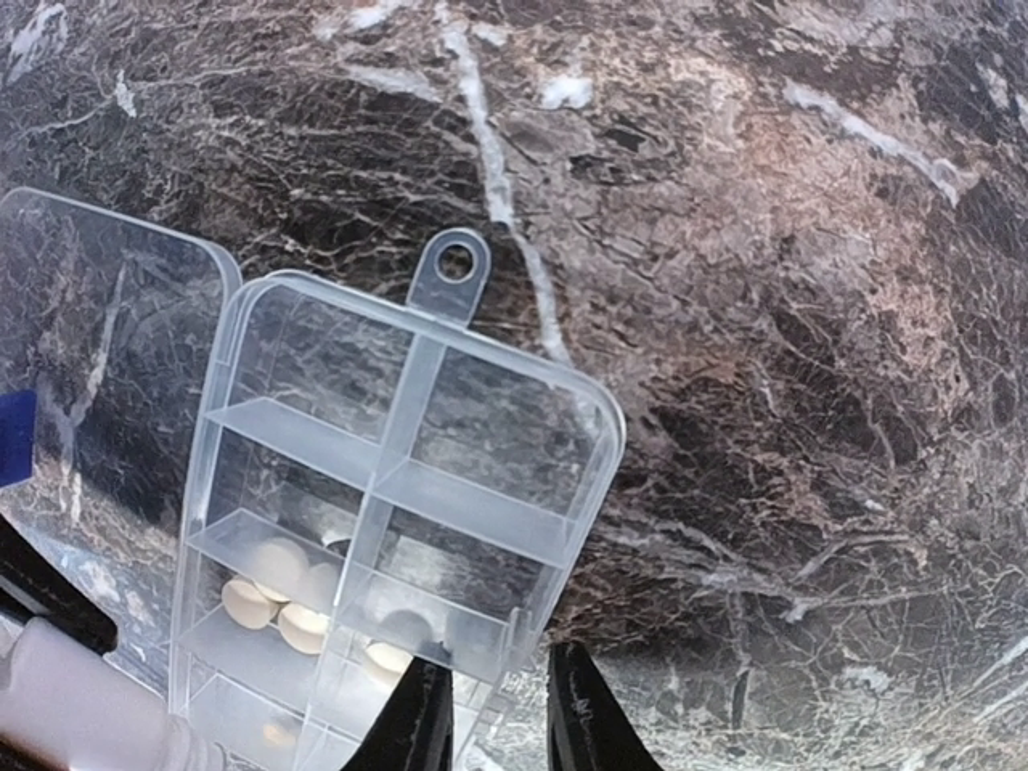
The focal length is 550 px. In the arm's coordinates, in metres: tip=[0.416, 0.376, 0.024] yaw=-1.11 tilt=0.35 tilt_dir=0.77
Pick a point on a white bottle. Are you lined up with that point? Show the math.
White bottle: at (73, 710)
Spot straight below the gripper: (500, 666)
Error right in the image: about -0.068 m
Error up in the image: about 0.001 m
Image right, in the arm's axes = (cos(yaw), sin(yaw)) = (cos(-1.11), sin(-1.11)) = (0.445, -0.896)
Image up, in the arm's axes = (-sin(yaw), cos(yaw)) = (0.896, 0.445)
Move = error right * image right + error up * image up = -0.068 * (0.445, -0.896) + 0.001 * (0.896, 0.445) = (-0.029, 0.061) m
New position = tip + move = (0.416, 0.376) + (-0.029, 0.061) = (0.387, 0.437) m
Length of the move = sqrt((-0.029)^2 + 0.061^2) = 0.068 m
Lined up (within 0.02 m)? 0.068 >= 0.02, so no
